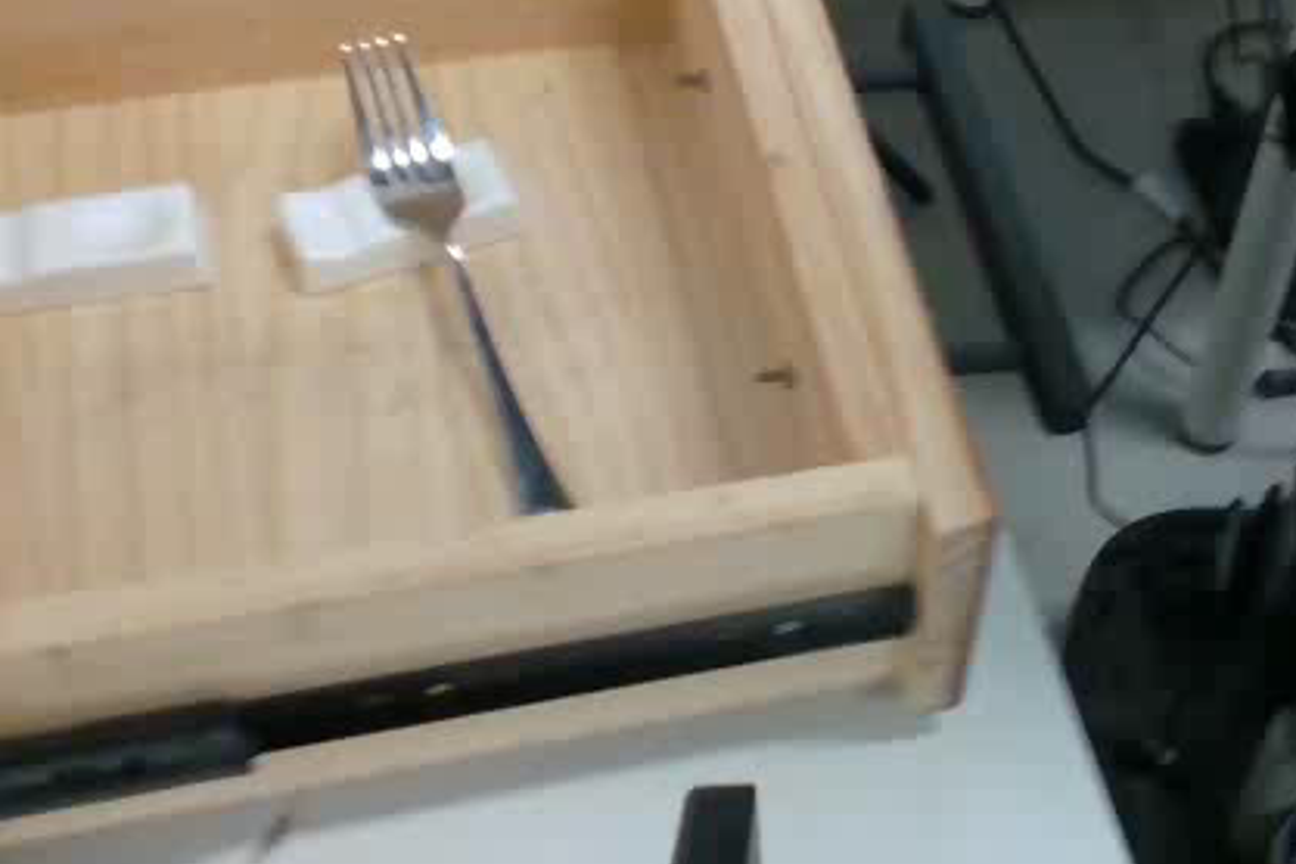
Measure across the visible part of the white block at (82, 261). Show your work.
Physical size ≈ 3.3 cm
Opposite edges: (74, 201), (88, 299)
Apparent size = √((88 - 74)² + (299 - 201)²) = 99 px
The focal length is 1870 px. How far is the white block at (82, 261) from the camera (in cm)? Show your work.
Depth = focal length · physical size / apparent size = 1870 · 3.3 / 99 = 62.3 cm
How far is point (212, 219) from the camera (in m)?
0.624
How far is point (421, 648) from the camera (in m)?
0.476
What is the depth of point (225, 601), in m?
0.448
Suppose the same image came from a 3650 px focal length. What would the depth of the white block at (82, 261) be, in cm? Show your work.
Depth = focal length · physical size / apparent size = 3650 · 3.3 / 99 = 121.7 cm
